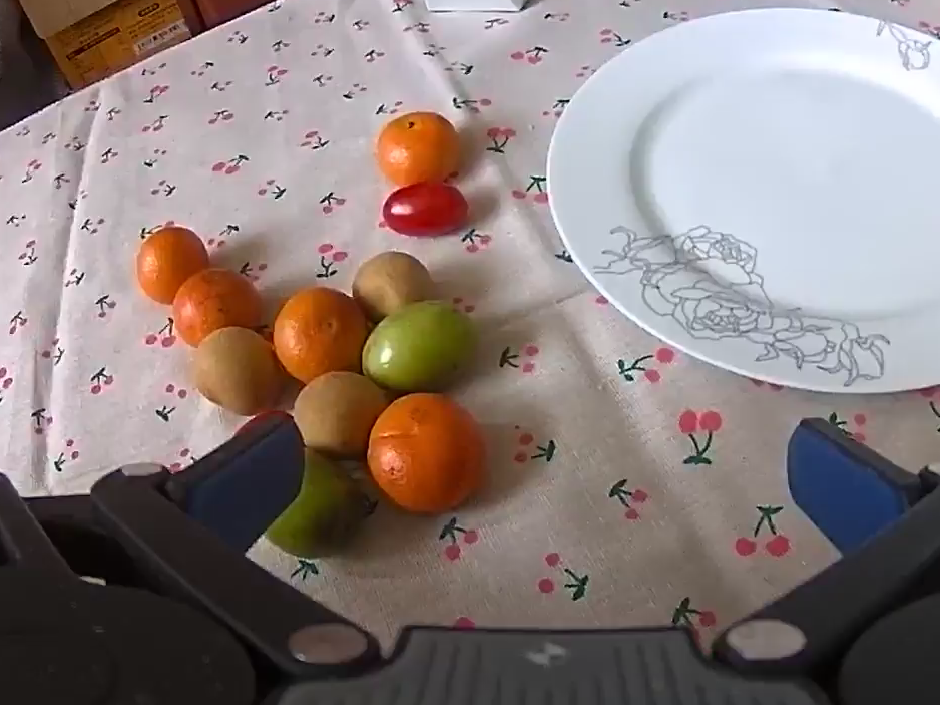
Query: Which half of the photo, left or right, would you crop off to get rid of the white plate at [819, 201]?
[A] left
[B] right
Result: [B]
Query: If the image were rotated a full 360 degrees, which side would the white plate at [819, 201] be on, left or right?
[A] right
[B] left
Result: [A]
